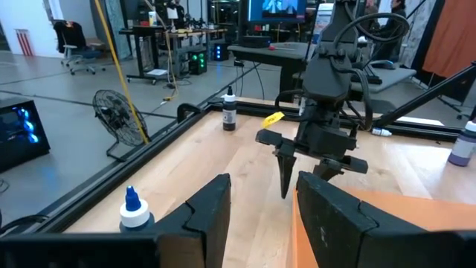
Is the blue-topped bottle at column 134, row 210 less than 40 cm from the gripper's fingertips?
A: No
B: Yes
B
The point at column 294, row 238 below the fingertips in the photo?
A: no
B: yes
B
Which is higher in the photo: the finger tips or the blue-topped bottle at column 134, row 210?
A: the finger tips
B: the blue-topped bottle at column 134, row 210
A
